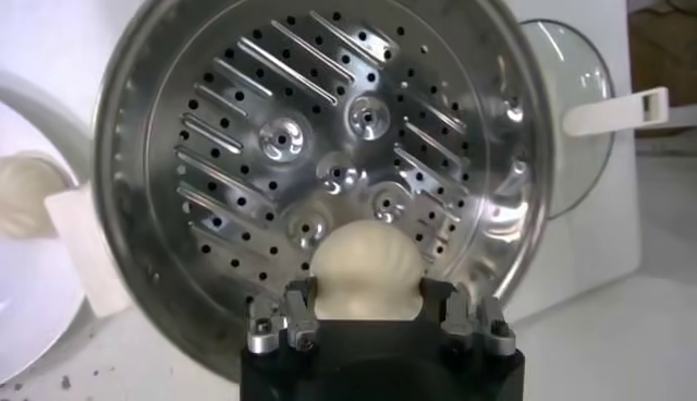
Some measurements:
the perforated tray @ (218,142) range from camera (cm): 26.9
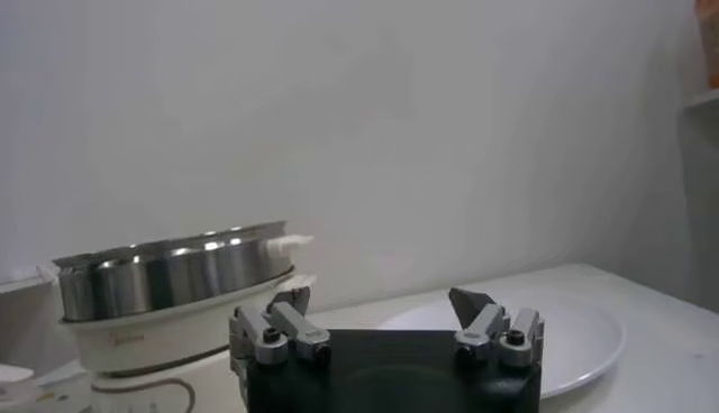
the spot at pixel (152,98) range from camera (cm): 86.8
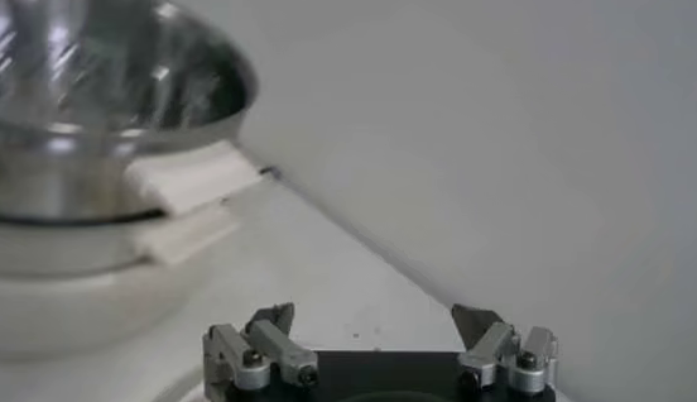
the spot at pixel (695,75) range from camera (cm): 37.2
